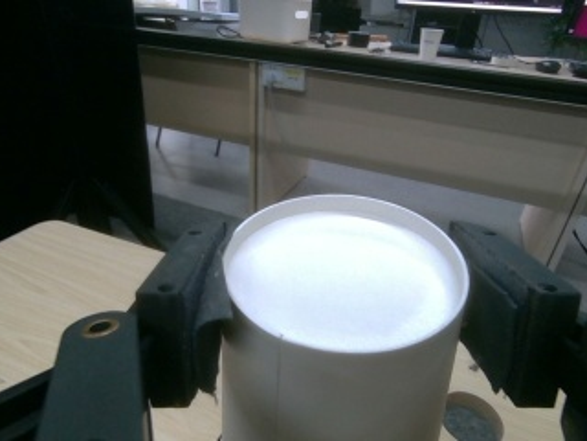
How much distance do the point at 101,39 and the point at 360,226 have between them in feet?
4.238

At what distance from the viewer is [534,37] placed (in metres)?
1.612

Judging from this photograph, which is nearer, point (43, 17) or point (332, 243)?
point (332, 243)

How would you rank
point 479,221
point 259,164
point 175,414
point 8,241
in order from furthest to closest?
point 479,221, point 259,164, point 8,241, point 175,414

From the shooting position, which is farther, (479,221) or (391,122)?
(479,221)

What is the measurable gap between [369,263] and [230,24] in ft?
5.319

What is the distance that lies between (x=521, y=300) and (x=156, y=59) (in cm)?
179.4

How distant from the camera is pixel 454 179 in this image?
144.8 cm

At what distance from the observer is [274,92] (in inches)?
61.22

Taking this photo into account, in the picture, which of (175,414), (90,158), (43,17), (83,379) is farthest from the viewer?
(90,158)

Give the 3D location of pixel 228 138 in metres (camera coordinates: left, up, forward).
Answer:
(0.273, 0.343, 1.686)

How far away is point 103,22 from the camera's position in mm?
1119

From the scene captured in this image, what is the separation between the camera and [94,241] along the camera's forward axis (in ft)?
1.642

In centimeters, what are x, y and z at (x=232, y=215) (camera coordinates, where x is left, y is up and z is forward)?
(27.9, 2.0, 182.5)

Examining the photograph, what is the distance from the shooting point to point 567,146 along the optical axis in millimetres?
1252

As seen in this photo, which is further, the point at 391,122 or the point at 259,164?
the point at 259,164

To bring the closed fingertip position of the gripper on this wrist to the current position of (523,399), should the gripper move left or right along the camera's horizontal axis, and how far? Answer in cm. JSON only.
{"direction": "right", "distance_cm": 3.2}

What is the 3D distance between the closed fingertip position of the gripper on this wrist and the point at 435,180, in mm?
1468

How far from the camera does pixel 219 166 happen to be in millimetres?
2289

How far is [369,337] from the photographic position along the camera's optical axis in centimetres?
7.2

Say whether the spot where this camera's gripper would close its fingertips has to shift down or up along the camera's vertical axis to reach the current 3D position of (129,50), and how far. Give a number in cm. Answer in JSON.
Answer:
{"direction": "up", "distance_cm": 49.9}

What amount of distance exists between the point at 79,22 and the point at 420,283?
1336 mm

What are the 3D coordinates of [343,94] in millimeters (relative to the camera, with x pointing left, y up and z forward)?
(-185, 458, 1454)

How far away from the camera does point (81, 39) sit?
114.3cm

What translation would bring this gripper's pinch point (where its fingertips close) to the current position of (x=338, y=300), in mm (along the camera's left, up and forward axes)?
(2, -9, -32)

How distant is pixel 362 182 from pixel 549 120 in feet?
3.504
